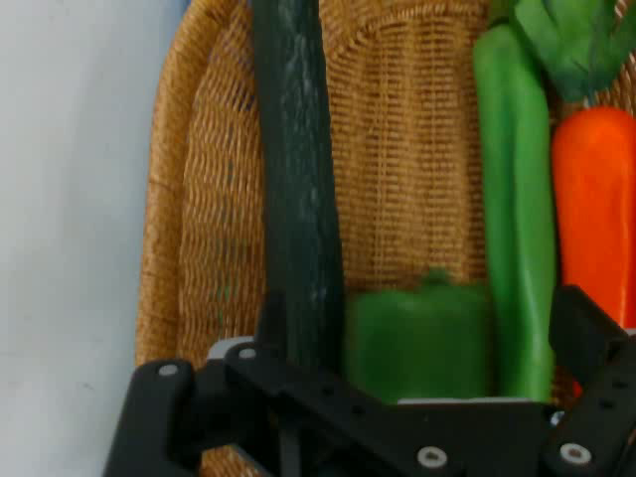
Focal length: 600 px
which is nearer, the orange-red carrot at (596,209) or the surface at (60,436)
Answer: The orange-red carrot at (596,209), I think.
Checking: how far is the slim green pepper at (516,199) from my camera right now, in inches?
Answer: 11.3 in from the camera.
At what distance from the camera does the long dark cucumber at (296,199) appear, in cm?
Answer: Maybe 28.6 cm.
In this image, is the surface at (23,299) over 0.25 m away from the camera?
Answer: Yes
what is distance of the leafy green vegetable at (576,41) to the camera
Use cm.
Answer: It's roughly 27.8 cm from the lens.
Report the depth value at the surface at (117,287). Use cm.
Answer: 35.9 cm or so.
